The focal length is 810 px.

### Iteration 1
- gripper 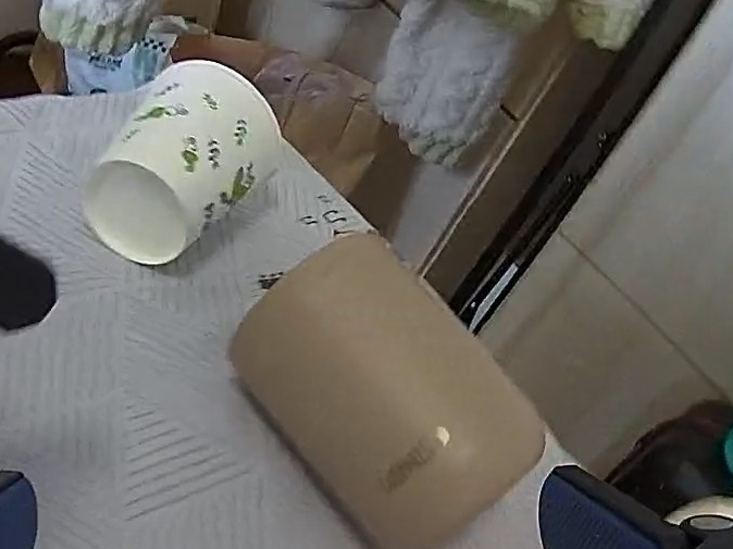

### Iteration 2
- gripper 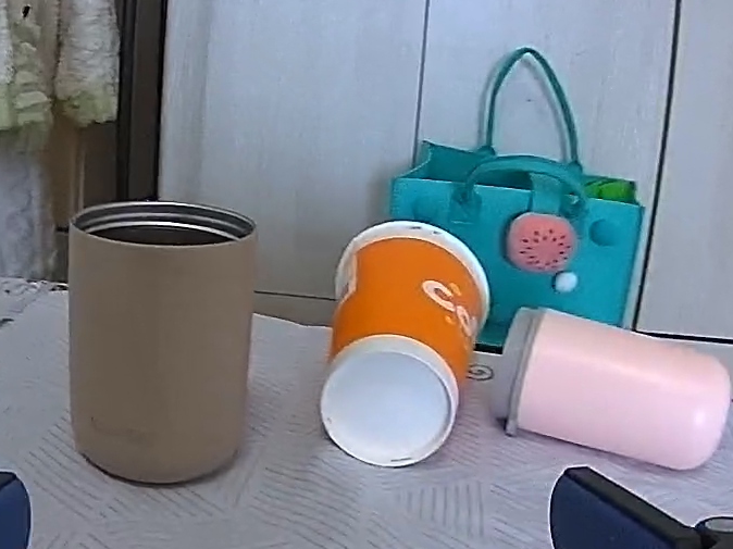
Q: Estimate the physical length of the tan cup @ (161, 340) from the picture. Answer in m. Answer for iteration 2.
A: 0.118
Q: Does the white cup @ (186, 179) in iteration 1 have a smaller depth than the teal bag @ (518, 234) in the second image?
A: yes
